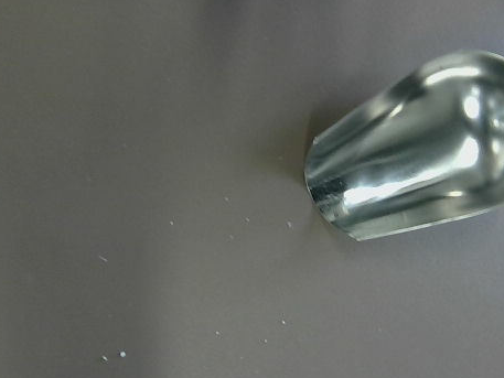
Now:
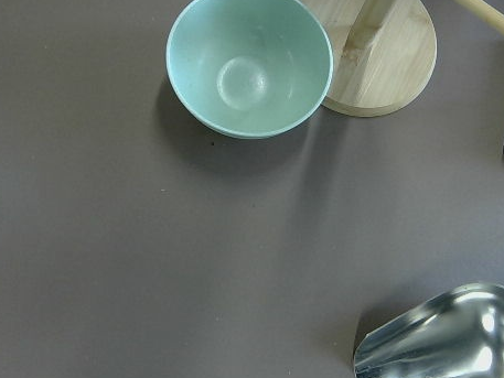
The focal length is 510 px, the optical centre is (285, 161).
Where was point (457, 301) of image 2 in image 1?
[429, 83]
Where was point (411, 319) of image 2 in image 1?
[372, 112]
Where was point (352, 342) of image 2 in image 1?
[301, 153]
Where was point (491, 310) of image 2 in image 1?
[474, 91]
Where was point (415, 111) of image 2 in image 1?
out of view
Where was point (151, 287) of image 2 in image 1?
[28, 115]
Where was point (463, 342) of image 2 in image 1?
[441, 134]
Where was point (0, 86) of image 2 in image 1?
out of view
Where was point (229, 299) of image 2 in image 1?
[136, 119]
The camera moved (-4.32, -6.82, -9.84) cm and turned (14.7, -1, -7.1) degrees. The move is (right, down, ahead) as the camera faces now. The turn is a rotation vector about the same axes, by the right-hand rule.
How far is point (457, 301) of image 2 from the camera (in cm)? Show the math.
Match in image 1: (429, 83)
Lens distortion: small
With the camera's turn undone = (429, 83) rotated by (-14.7, 1, 7.1) degrees = (439, 233)
Disparity in y = 233 - 301 = -68 px
Pixels from centre = 233 - 161 = 72 px
Depth = (focal length × move down - pixels from centre × move ahead) / disparity = (510 × (-6.82) - 72 × (-9.84)) / (-68) = (-3478.2 - (-708.48)) / (-68) = -2769.72 / (-68) = 40.7 cm
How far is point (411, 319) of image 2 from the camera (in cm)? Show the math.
Match in image 1: (372, 112)
Lens distortion: small
With the camera's turn undone = (372, 112) rotated by (-14.7, 1, 7.1) degrees = (379, 255)
Disparity in y = 255 - 319 = -64 px
Pixels from centre = 255 - 161 = 94 px
Depth = (focal length × move down - pixels from centre × move ahead) / disparity = (510 × (-6.82) - 94 × (-9.84)) / (-64) = (-3478.2 - (-924.96)) / (-64) = -2553.24 / (-64) = 39.9 cm
